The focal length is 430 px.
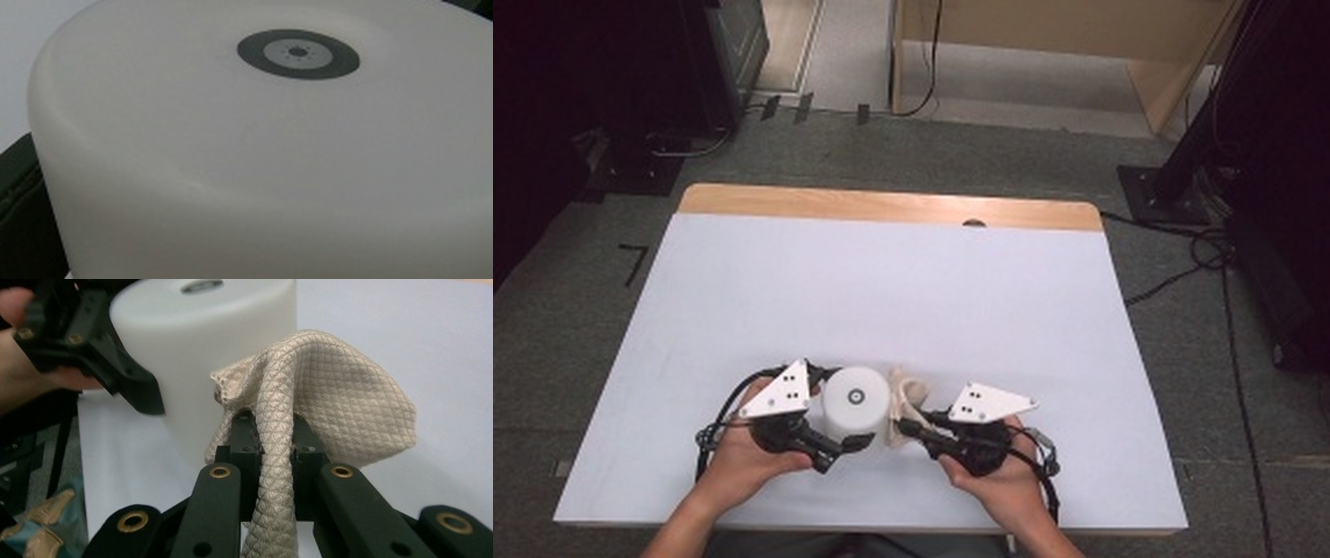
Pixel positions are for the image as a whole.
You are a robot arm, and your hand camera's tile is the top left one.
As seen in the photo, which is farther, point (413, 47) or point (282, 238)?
point (413, 47)

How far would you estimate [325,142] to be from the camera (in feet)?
0.166

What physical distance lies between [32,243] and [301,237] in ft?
0.172

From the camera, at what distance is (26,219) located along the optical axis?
0.230 ft

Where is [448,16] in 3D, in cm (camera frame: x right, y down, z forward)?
(3.6, -2.2, 7.8)

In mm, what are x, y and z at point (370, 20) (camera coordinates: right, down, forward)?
(22, -21, 76)

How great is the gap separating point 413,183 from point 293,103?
18 millimetres

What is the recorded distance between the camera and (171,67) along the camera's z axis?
0.061m

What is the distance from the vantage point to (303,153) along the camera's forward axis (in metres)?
0.049

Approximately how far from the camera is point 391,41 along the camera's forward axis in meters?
0.070

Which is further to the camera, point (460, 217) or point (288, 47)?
point (288, 47)

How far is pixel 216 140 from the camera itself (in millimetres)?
50

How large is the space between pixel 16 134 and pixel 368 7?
217 mm

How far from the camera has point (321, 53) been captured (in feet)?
0.219

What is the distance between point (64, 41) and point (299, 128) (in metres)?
0.040

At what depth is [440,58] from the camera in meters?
0.067
